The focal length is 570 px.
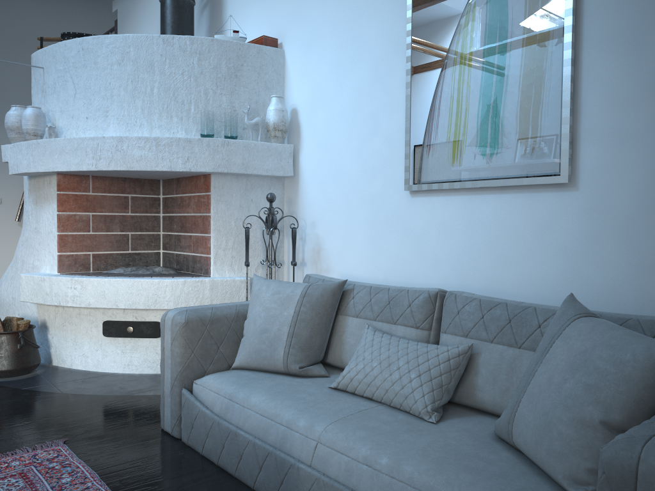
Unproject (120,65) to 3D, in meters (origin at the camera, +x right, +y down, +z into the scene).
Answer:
(-1.40, -1.22, 3.85)

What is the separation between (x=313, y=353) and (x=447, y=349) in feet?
2.30

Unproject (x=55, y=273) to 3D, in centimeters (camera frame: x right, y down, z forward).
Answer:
(-194, 20, 405)

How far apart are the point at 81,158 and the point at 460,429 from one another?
9.94ft

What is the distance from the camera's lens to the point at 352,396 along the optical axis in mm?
2271

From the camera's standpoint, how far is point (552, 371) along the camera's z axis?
5.34ft

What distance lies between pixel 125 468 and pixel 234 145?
85.5 inches

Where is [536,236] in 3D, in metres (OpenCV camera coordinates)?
(0.98, -0.04, 2.65)

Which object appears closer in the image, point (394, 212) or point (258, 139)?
point (394, 212)

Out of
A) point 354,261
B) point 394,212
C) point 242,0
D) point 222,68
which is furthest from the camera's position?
point 242,0

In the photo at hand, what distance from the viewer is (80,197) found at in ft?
13.4

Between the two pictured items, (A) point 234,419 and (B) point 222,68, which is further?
(B) point 222,68

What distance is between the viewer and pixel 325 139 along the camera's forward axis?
3.81m

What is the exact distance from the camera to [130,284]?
3.75 meters

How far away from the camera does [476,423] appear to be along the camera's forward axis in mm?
1978

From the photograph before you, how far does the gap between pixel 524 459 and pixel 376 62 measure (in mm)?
2492

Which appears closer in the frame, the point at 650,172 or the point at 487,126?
the point at 650,172

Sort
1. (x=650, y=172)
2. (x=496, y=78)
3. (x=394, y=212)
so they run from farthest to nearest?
(x=394, y=212)
(x=496, y=78)
(x=650, y=172)

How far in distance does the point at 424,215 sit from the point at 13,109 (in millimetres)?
3099

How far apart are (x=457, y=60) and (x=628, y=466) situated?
229cm

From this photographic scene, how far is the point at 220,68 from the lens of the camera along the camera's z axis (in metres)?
3.93

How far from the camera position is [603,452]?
1174mm

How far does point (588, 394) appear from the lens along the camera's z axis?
149 centimetres
